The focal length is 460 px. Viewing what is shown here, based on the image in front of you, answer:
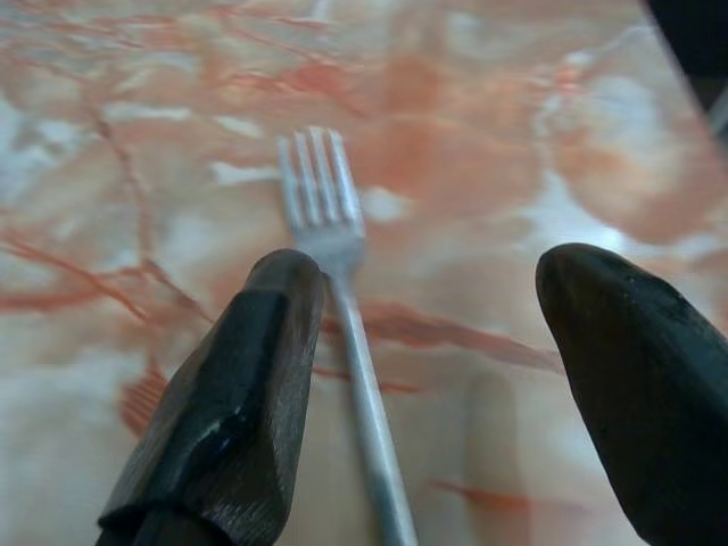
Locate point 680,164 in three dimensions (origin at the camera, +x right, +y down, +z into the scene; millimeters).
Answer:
(116, -40, 169)

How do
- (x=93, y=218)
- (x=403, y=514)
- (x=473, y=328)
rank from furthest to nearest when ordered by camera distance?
1. (x=93, y=218)
2. (x=473, y=328)
3. (x=403, y=514)

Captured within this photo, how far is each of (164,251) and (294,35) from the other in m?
0.144

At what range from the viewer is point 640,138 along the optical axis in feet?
0.588

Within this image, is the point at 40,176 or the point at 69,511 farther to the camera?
the point at 40,176

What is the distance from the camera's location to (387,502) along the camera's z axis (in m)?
0.105

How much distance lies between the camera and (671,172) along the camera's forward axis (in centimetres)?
16.7

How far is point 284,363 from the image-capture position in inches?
2.59

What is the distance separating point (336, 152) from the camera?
0.177 meters

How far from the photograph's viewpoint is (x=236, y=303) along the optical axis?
73 mm

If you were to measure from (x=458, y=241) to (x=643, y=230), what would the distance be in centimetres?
6.1

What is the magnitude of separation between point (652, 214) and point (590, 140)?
0.041 meters

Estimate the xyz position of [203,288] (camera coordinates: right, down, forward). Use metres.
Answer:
(-0.051, 0.005, 0.143)

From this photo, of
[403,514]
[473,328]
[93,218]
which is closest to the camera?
[403,514]

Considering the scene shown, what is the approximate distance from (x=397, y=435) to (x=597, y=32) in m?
0.225

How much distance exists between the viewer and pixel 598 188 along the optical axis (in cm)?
16.3

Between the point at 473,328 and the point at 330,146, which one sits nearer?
the point at 473,328

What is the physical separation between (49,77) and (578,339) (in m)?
0.252

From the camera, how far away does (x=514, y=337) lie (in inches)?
5.01

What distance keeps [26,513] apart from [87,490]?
13 millimetres

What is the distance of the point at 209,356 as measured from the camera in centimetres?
6.3

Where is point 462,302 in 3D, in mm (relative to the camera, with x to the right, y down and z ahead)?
(28, 9, 134)

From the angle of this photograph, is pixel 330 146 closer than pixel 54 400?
No
